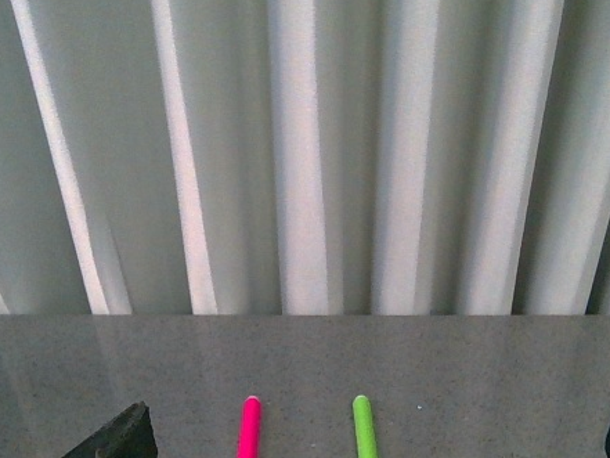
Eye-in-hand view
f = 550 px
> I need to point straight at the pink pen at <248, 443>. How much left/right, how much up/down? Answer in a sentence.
The end effector points straight at the pink pen at <248, 443> after shifting 7.5 cm to the left and 26.5 cm down.
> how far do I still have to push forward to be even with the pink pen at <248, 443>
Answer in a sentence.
The along-axis distance from the fingertips to the pink pen at <248, 443> works out to 26.1 cm.
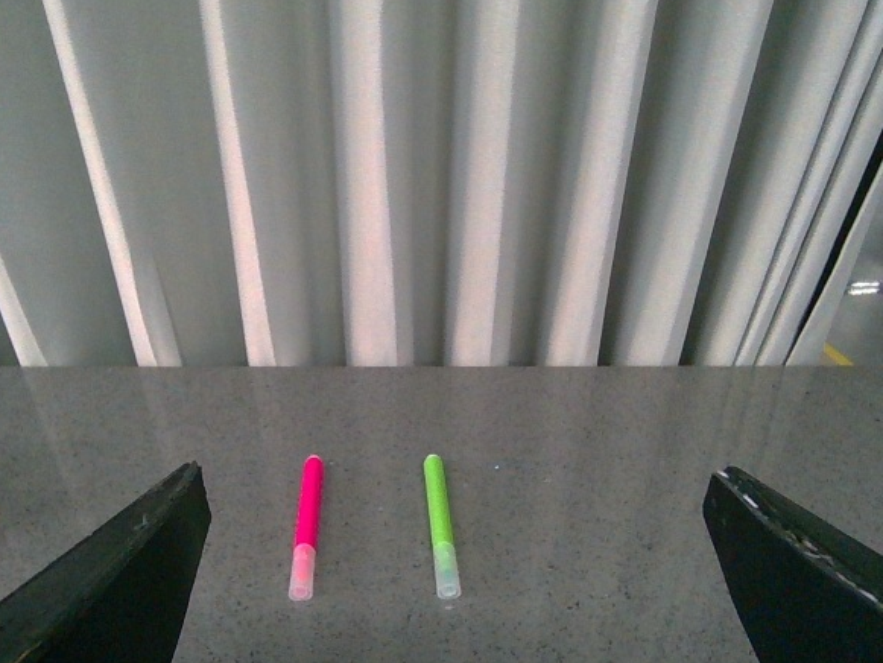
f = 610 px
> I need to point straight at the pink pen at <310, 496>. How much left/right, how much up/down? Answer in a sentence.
The end effector points straight at the pink pen at <310, 496> after shifting 7.6 cm to the left and 26.6 cm down.
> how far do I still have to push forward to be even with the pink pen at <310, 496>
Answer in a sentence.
The along-axis distance from the fingertips to the pink pen at <310, 496> works out to 27.4 cm.
